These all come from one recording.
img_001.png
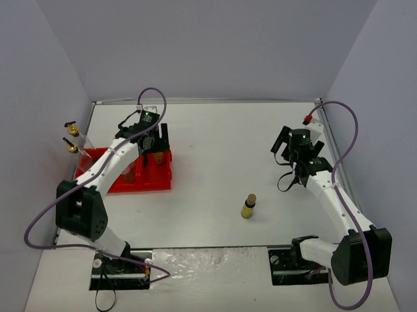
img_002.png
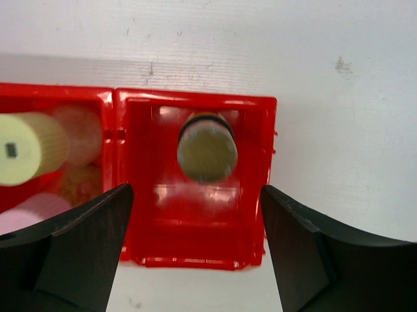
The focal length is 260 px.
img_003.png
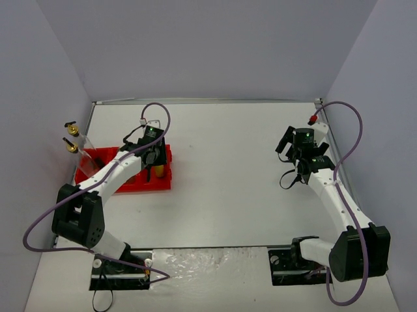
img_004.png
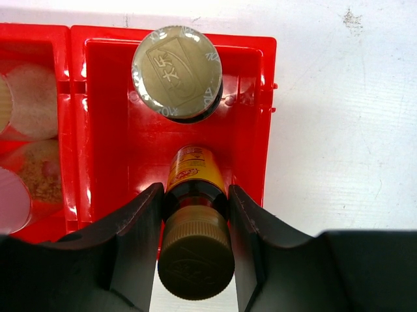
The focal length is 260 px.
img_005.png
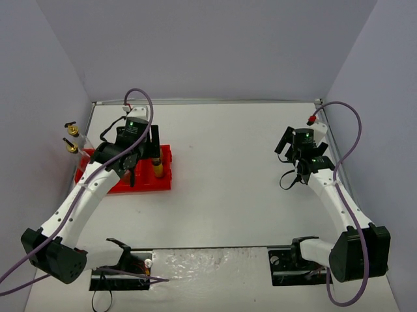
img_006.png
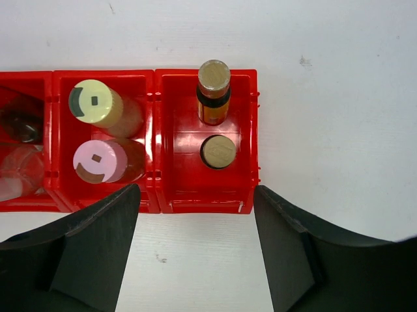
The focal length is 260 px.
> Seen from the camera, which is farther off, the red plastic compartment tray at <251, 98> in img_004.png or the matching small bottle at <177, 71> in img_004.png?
I'd go with the red plastic compartment tray.
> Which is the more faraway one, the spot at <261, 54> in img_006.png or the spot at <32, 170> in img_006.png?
It's the spot at <261, 54> in img_006.png.
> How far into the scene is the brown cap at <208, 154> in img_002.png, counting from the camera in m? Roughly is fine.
0.11 m, roughly.
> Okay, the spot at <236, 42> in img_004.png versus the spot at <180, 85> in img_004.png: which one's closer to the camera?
The spot at <180, 85> in img_004.png sits closer.
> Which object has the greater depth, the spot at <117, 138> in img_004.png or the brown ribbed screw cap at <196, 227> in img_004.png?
The spot at <117, 138> in img_004.png is farther.
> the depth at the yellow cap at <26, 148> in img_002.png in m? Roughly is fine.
Its depth is about 0.16 m.
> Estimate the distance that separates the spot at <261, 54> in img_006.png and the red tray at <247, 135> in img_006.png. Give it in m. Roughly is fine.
Just about 0.14 m.
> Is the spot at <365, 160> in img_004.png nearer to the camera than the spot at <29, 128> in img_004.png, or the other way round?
Should be the spot at <29, 128> in img_004.png.
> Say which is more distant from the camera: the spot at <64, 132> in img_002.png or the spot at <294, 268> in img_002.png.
That would be the spot at <64, 132> in img_002.png.
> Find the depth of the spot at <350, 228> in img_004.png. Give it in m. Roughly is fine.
0.25 m.
